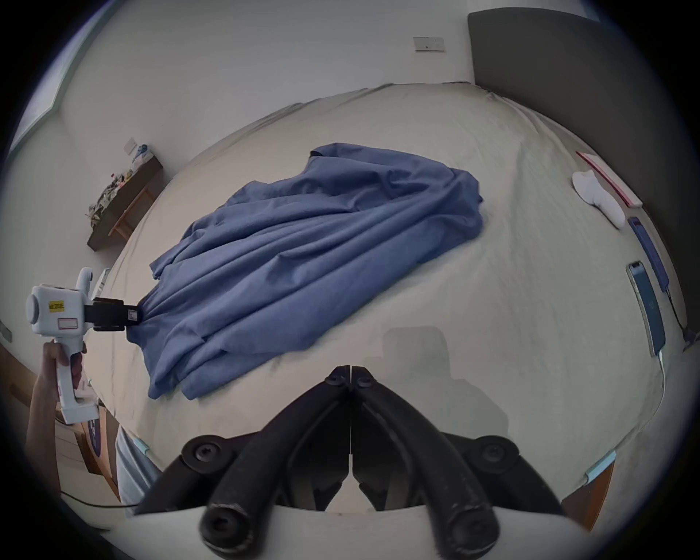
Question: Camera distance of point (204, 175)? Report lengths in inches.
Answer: Close to 23.9 inches.

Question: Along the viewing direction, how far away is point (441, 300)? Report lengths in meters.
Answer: Its depth is about 0.172 meters.

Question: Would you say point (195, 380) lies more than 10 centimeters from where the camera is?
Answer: Yes.

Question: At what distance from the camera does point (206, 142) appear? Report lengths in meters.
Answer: Estimated at 0.997 meters.

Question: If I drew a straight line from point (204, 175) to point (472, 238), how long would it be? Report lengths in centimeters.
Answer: Straight line: 88.2 centimeters.

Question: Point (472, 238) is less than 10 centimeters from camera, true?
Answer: No.

